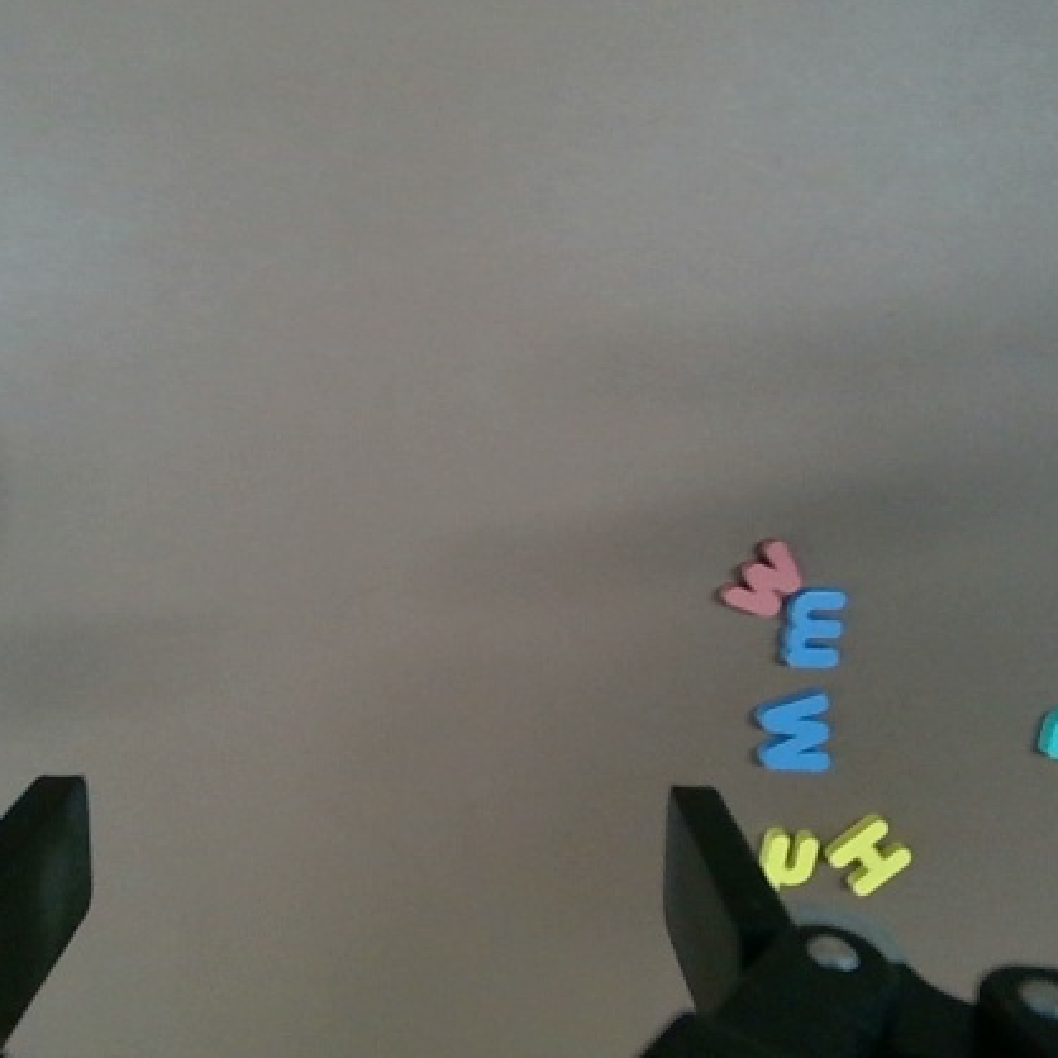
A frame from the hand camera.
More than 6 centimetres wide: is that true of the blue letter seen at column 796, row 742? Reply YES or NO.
NO
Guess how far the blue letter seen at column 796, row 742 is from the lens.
45.6 centimetres
